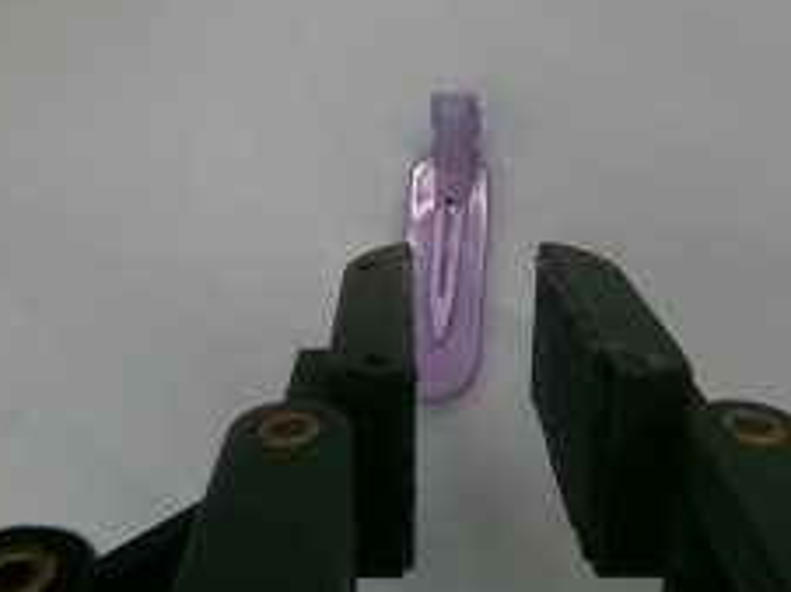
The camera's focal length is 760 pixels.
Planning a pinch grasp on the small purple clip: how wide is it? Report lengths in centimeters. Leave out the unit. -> 1.3
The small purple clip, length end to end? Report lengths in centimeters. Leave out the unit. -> 5.5
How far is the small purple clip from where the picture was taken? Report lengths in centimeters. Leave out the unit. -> 13.9
